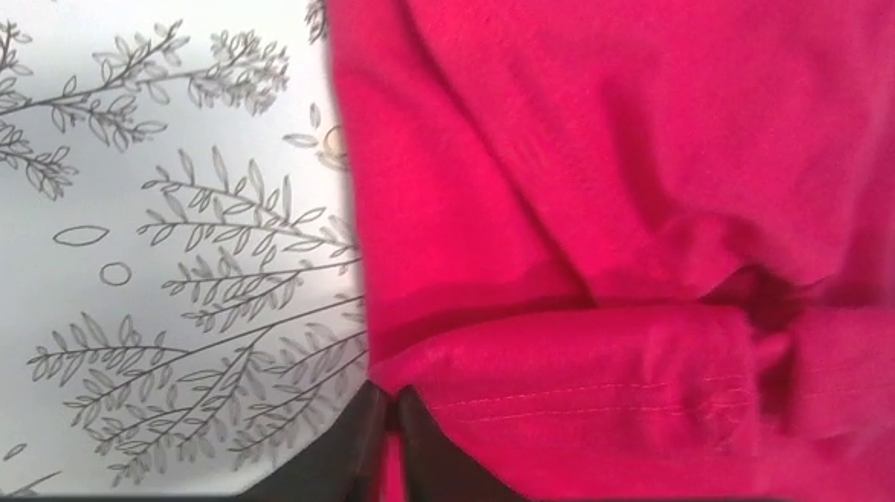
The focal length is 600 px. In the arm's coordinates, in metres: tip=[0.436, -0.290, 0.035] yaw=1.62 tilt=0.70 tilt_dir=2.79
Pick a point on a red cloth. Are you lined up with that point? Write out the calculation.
Red cloth: pixel (622, 156)
Spot straight below the gripper: (368, 375)
Gap right in the image ≈ 0.060 m
Gap up in the image ≈ 0.059 m
Image right, in the arm's axes = (cos(yaw), sin(yaw)) = (cos(1.62), sin(1.62)) = (-0.049, 0.999)
Image up, in the arm's axes = (-sin(yaw), cos(yaw)) = (-0.999, -0.049)
Move = gap right × image right + gap up × image up = 0.060 × (-0.049, 0.999) + 0.059 × (-0.999, -0.049) = (-0.062, 0.057) m
Goal = tip + move = (0.436, -0.290) + (-0.062, 0.057) = (0.374, -0.233) m
Length of the move = √((-0.062)² + 0.057²) = 0.084 m
Lined up (within 0.02 m)? 0.084 ≥ 0.02, so no
